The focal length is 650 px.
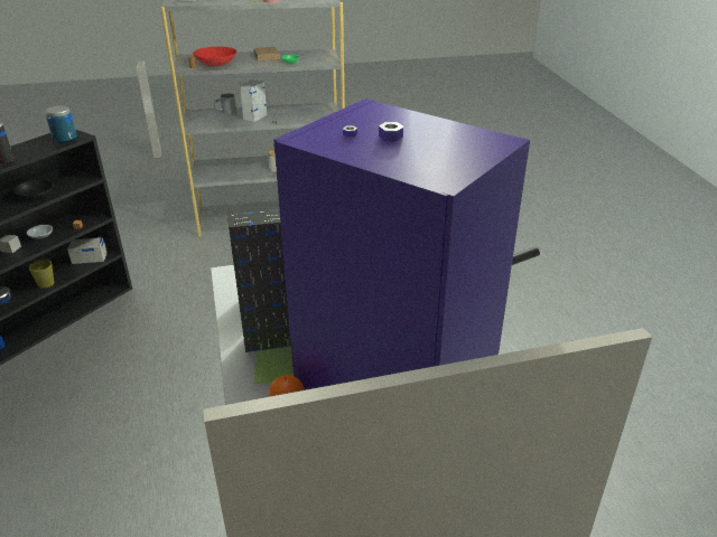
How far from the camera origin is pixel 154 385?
2386 millimetres

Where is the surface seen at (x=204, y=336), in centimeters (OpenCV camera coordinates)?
(-61.5, 27.1, 261.8)

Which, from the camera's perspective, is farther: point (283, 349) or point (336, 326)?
point (283, 349)

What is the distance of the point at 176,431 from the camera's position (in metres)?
2.20

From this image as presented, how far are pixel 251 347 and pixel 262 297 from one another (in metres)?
0.13

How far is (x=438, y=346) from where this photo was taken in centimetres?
95.4

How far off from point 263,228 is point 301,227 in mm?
189

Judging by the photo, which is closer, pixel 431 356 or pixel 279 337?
pixel 431 356

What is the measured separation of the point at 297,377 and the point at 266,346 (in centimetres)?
14.4

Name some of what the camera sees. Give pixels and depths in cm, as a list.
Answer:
- nut (391, 131): 95.7 cm

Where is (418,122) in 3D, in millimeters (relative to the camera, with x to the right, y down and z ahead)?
(96, -233, 1030)

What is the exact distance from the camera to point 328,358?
1130 mm

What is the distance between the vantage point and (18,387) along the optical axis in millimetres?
2386

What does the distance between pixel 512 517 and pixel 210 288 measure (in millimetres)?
2128

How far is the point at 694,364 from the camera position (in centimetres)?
244.3

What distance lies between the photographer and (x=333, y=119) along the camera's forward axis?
104.2 cm

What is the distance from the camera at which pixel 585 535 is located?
1075mm

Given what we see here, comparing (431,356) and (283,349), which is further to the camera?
(283,349)
